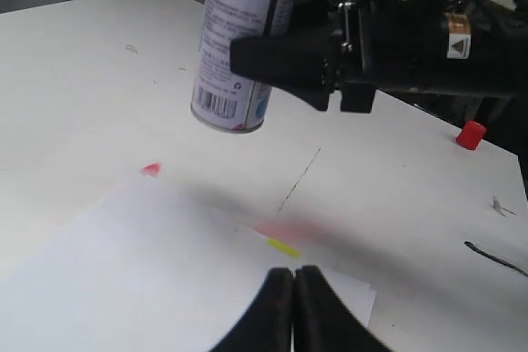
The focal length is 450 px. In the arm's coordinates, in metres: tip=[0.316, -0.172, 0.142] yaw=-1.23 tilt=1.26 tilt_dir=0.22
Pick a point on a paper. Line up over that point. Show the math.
Paper: pixel (119, 300)
Spot straight below the gripper: below the image
Offset right in the image ≈ -0.055 m
Offset up in the image ≈ 0.110 m
Image right, in the arm's axes = (cos(yaw), sin(yaw)) = (cos(-1.23), sin(-1.23)) = (0.334, -0.942)
Image up, in the arm's axes = (-sin(yaw), cos(yaw)) = (0.942, 0.334)
Move = offset right × image right + offset up × image up = -0.055 × (0.334, -0.942) + 0.110 × (0.942, 0.334) = (0.085, 0.089) m
Goal = tip + move = (0.316, -0.172) + (0.085, 0.089) = (0.401, -0.083) m
Distance to move = √(0.085² + 0.089²) = 0.123 m
Already lined up (within 0.02 m)? 0.123 ≥ 0.02, so no
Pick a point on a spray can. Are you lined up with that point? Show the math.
Spray can: pixel (228, 82)
Spot straight below the gripper: below the image
Offset right in the image ≈ -0.031 m
Offset up in the image ≈ 0.186 m
Image right, in the arm's axes = (cos(yaw), sin(yaw)) = (cos(-1.23), sin(-1.23)) = (0.334, -0.942)
Image up, in the arm's axes = (-sin(yaw), cos(yaw)) = (0.942, 0.334)
Move = offset right × image right + offset up × image up = -0.031 × (0.334, -0.942) + 0.186 × (0.942, 0.334) = (0.165, 0.091) m
Goal = tip + move = (0.316, -0.172) + (0.165, 0.091) = (0.481, -0.081) m
Distance to move = √(0.165² + 0.091²) = 0.188 m
Lined up (within 0.02 m)? 0.188 ≥ 0.02, so no
